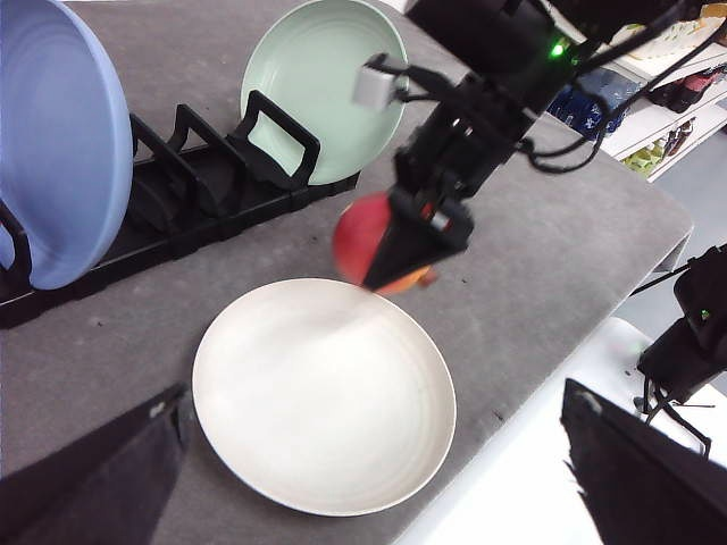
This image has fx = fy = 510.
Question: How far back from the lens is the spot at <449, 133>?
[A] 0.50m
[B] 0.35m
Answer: B

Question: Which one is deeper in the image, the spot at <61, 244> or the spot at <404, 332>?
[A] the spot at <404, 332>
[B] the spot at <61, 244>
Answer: A

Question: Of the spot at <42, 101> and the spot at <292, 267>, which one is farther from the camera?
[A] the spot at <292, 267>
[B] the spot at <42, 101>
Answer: A

